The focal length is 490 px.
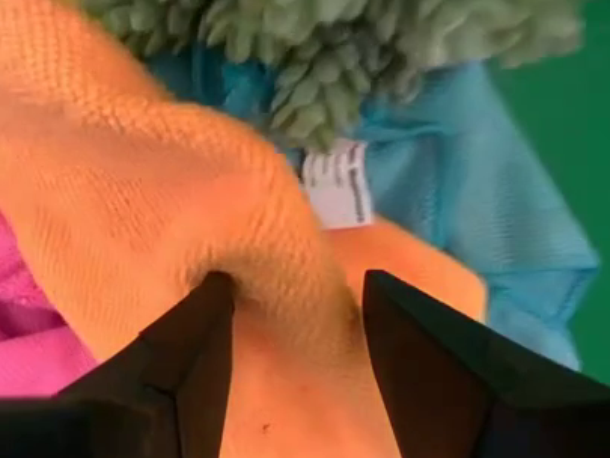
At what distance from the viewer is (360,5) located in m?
0.071

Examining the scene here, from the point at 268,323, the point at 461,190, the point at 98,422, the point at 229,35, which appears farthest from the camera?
the point at 461,190

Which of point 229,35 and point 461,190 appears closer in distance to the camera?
point 229,35

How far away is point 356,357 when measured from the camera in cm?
11.5

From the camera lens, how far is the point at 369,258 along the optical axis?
0.143m

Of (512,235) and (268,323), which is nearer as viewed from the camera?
(268,323)

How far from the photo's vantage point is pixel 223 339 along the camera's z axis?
87 mm

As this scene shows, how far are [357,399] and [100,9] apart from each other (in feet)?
0.340

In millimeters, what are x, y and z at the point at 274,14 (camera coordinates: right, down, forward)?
(-4, -31, 70)

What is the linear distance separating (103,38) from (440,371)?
8.3 cm

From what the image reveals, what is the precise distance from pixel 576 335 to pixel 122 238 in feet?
0.590

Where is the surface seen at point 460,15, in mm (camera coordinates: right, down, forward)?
(24, -34, 79)

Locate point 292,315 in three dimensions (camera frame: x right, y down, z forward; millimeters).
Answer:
(-3, 18, 105)

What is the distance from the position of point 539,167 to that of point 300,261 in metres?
0.125

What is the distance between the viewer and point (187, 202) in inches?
3.89

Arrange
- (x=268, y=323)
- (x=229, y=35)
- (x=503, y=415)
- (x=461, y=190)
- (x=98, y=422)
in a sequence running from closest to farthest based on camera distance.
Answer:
(x=98, y=422), (x=503, y=415), (x=229, y=35), (x=268, y=323), (x=461, y=190)

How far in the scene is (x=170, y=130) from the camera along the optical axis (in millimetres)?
87

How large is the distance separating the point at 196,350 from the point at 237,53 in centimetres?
5.0

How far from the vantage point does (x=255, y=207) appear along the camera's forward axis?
0.306 ft

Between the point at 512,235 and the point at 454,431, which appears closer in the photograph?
the point at 454,431

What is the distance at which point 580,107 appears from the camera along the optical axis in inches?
7.60

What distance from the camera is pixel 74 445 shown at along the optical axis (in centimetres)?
3.3

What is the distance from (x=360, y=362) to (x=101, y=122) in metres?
0.077
